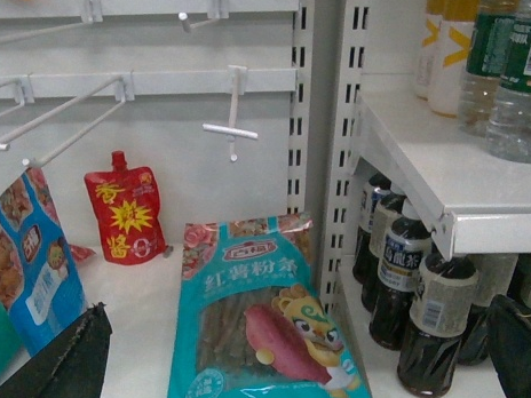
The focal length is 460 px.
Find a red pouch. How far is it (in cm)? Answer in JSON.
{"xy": [123, 193], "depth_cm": 65.2}
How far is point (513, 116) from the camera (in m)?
0.397
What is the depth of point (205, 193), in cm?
71.6
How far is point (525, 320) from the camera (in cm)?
8.8
